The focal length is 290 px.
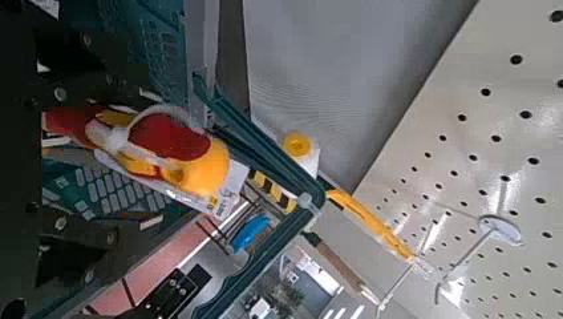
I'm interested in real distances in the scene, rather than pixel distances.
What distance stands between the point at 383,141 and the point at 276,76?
7.25 inches

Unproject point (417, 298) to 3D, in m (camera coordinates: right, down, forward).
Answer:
(0.845, 0.854, 1.801)

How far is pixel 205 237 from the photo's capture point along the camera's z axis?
296.4cm

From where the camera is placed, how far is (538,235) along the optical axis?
0.830 feet

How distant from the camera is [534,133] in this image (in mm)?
201

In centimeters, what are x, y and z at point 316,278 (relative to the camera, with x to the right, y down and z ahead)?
(43.9, 152.4, 378.7)

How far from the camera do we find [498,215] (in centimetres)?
26.9

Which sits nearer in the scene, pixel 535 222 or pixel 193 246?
pixel 535 222

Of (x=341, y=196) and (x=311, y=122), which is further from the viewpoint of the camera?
(x=311, y=122)

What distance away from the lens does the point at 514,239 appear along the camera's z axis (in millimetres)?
272

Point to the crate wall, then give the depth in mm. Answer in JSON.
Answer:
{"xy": [259, 150], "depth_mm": 197}

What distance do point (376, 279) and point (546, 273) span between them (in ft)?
6.562

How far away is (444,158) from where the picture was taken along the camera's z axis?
0.271 meters

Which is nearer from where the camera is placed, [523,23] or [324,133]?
[523,23]

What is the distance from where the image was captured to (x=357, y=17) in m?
0.275

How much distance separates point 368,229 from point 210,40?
39.4cm

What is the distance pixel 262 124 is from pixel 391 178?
0.302 meters

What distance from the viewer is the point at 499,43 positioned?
7.14 inches
